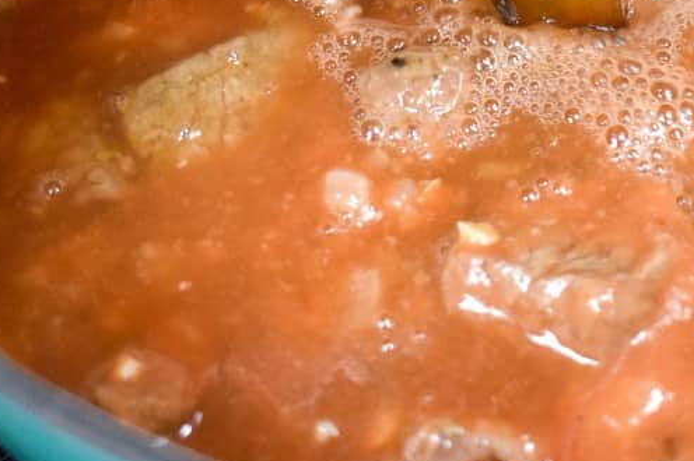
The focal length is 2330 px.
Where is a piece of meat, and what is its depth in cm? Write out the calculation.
Position in the image: (558, 288)
Endpoints: (442, 271), (662, 302)
Span in the image = √((662 − 442)² + (302 − 271)²) = 222 px
Physical span ≈ 3.9 cm
Depth = focal length × physical span ÷ span in the image = 2330 × 3.9 ÷ 222 = 40.9 cm
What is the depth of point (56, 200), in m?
0.42
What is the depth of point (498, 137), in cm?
43.4
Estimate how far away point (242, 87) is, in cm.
43.9
